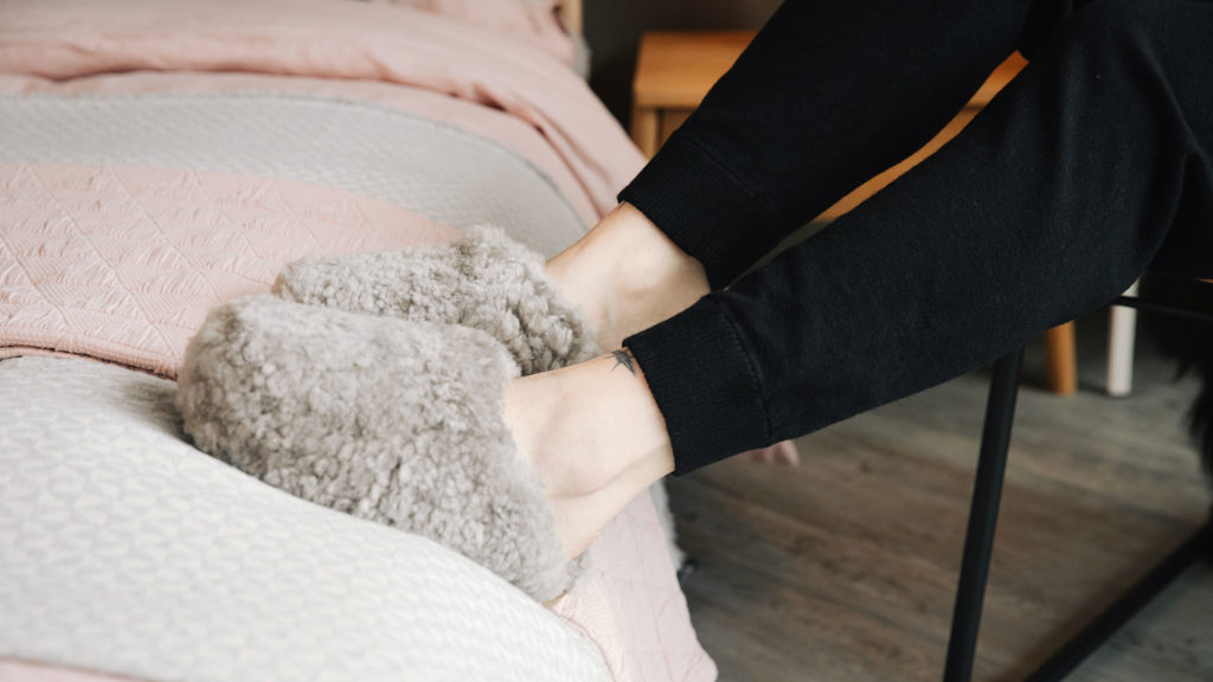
Operator: So how far away from us is the grey sheepskin slipper at (377,428) in this picture? Tell me briefly.
Robot: Looks like 0.709 m.
Operator: Distance between the grey sheepskin slipper at (377,428) and the wooden table leg at (1061,359) please
Tell me briefly.
Robot: Just about 1.042 m.
Operator: How far does the camera sit from the wooden chair leg at (1121,347)? Tell me briefly.
Robot: Roughly 1.537 m.
Operator: How far is the knit cuff at (701,385) from where the picture was taken? Answer in a sentence.
Robot: It's about 0.750 m away.
Operator: So how much further back is the wooden table leg at (1061,359) than point (1116,508), then? Tell me briefly.
Robot: Roughly 0.239 m farther from the camera.
Operator: Is point (796,203) nearer the camera than point (583,165) is? Answer yes or no.
Robot: Yes.
